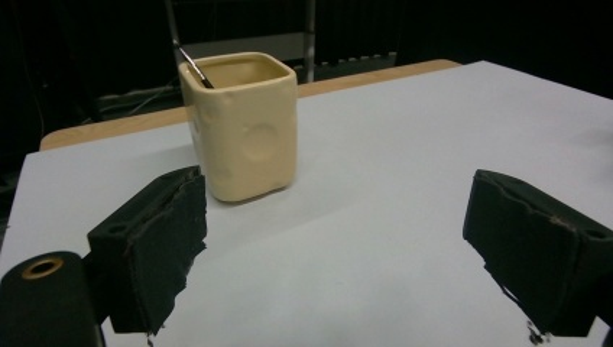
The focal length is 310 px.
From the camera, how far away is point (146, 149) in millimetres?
361

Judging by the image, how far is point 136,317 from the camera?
0.214 ft

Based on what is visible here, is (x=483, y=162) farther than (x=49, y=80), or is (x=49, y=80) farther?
(x=49, y=80)

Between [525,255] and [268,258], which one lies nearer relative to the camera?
[525,255]

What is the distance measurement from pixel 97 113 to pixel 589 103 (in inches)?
66.02

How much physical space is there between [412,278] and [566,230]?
0.179 m

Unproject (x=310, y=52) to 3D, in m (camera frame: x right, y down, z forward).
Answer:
(0.021, -0.708, 1.830)

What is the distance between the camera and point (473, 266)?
23.9 cm

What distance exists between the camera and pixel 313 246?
252 millimetres

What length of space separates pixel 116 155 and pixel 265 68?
200 mm

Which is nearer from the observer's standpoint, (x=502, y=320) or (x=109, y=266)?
(x=109, y=266)

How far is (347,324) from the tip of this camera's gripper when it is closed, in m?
0.126

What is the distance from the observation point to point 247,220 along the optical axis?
0.895 ft

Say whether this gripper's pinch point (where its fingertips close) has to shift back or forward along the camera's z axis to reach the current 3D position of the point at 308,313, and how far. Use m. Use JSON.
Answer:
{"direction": "forward", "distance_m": 0.093}

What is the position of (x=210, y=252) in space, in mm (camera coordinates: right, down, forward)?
(-75, 61, 244)

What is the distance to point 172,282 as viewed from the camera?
0.075 m

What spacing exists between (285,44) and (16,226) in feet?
5.703

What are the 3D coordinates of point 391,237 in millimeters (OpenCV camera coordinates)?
(70, 53, 260)

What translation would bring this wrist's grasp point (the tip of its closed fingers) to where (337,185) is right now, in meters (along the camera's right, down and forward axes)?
(0.021, 0.004, 0.201)

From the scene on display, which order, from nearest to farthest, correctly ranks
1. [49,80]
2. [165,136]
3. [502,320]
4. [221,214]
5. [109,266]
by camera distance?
[109,266], [502,320], [221,214], [165,136], [49,80]

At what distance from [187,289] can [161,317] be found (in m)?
0.163

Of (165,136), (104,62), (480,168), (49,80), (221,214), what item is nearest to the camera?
(221,214)

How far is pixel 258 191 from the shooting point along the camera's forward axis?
28.6 centimetres

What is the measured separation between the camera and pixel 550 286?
0.068 m

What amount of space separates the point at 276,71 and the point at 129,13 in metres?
1.956

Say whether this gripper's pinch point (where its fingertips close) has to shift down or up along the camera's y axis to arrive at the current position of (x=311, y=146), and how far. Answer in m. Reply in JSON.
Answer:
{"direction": "up", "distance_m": 0.040}

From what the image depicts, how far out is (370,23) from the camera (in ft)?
8.073
